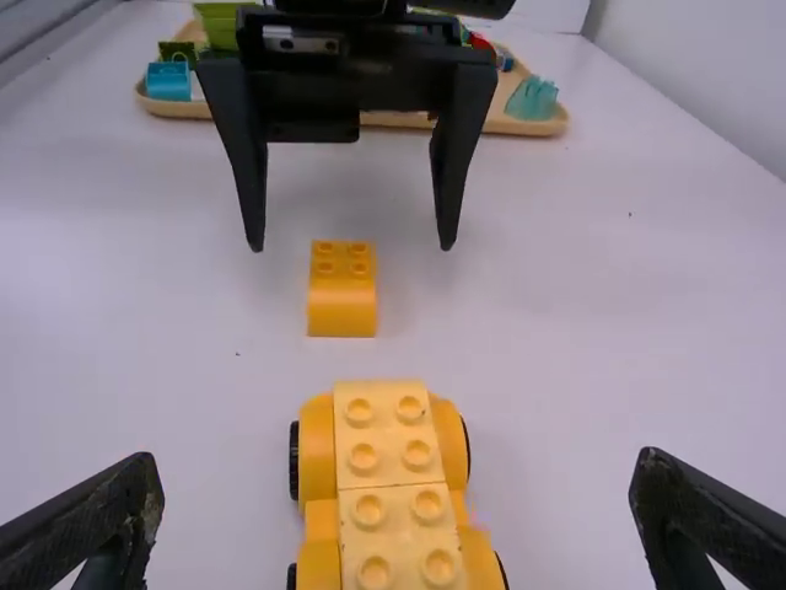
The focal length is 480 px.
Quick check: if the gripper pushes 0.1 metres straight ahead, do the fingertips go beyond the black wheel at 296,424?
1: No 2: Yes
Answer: 2: Yes
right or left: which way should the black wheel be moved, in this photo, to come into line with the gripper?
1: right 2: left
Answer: 1: right
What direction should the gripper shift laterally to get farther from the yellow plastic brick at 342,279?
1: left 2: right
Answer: 2: right
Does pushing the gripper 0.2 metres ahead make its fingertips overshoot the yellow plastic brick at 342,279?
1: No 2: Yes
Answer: 2: Yes
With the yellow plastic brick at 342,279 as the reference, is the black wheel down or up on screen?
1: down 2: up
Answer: 1: down
